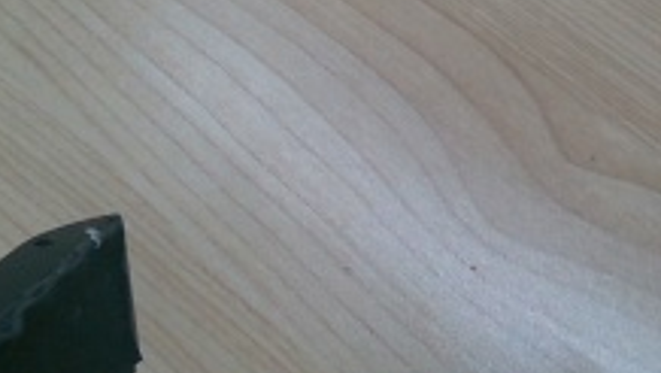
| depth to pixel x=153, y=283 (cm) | 14.7 |
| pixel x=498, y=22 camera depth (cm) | 16.8 |
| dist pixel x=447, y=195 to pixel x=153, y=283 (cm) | 6.8 |
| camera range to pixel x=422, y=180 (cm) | 15.2 |
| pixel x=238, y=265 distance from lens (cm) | 14.7 |
